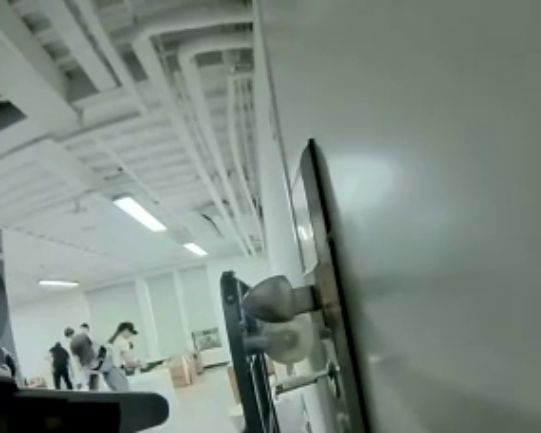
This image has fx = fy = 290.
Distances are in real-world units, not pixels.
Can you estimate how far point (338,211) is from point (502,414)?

About 0.158 m

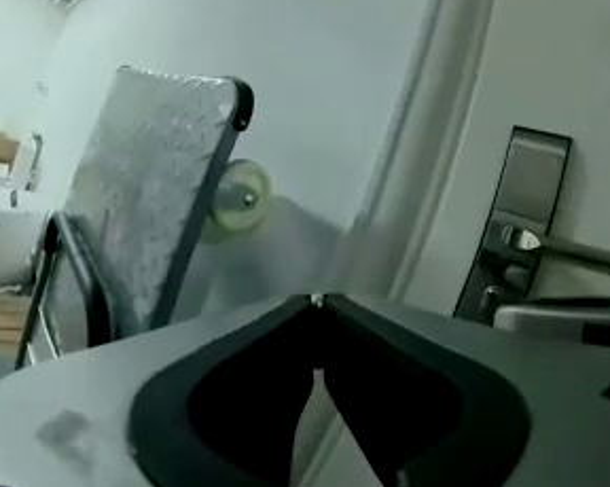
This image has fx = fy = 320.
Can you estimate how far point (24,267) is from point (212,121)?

About 2.049 m

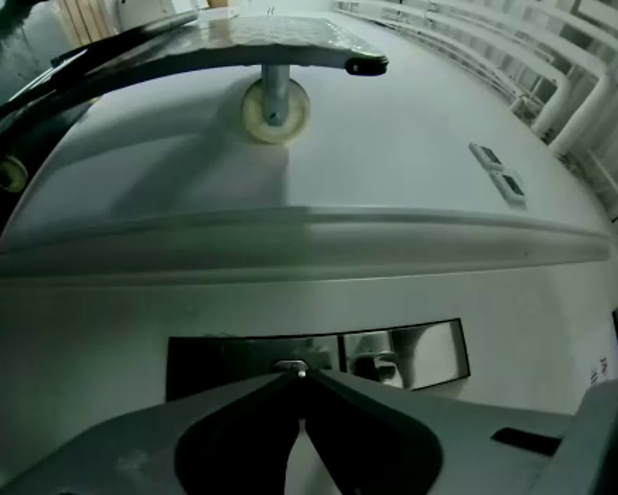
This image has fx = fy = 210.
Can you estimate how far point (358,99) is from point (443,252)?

About 0.512 m

